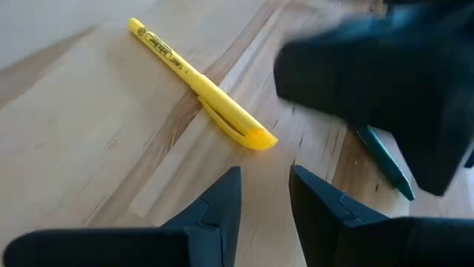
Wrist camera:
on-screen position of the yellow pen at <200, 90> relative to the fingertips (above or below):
above
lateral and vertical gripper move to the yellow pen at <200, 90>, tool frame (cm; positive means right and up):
(-3.5, +3.0)
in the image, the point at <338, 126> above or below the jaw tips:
above
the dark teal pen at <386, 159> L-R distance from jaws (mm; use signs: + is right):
+76
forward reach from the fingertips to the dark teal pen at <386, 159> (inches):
1.3
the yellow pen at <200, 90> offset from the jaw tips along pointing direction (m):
0.050
